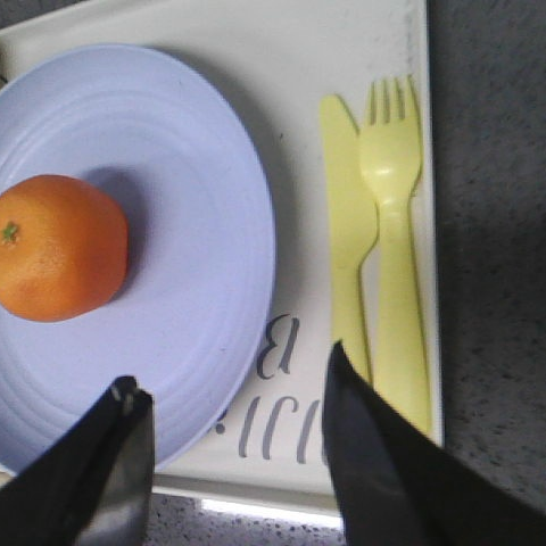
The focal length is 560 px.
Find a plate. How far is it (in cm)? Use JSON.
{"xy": [192, 228], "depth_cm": 29.0}
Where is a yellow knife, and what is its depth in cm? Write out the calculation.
Location: (347, 240)
Edge pixels: (329, 239), (377, 236)
Span in pixels = sqrt((377 - 329)**2 + (239 - 236)**2) = 48 px
Real span ~ 2.1 cm
Depth = focal length * real span / span in pixels = 560 * 2.1 / 48 = 24.5 cm
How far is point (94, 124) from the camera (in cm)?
32.5
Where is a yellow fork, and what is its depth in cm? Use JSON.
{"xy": [397, 228], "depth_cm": 24.1}
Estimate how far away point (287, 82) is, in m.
0.277
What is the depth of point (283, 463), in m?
0.256
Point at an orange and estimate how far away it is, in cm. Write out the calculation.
Location: (55, 247)
Edge pixels: (55, 175), (55, 321)
Span in pixels = 321 - 175 = 146 px
Real span ~ 6.8 cm
Depth = focal length * real span / span in pixels = 560 * 6.8 / 146 = 26.1 cm
